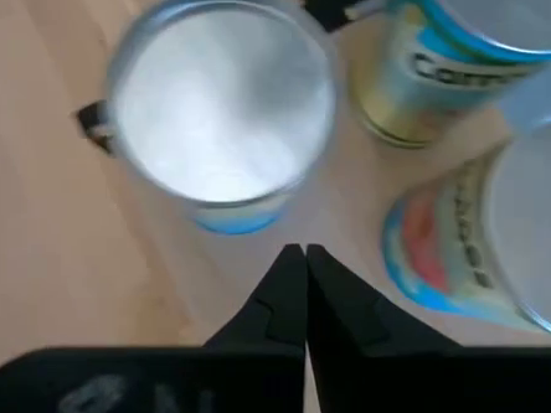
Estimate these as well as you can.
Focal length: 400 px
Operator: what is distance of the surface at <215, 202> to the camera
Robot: 4in.
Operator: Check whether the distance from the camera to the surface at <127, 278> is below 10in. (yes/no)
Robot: No.
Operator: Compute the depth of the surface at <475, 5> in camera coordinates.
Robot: 5in.
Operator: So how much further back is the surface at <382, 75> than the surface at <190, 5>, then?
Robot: 2in.
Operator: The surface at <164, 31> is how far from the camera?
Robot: 5in.
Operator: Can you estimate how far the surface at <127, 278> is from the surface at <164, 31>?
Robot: 11in.
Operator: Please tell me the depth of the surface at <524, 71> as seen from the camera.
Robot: 5in.
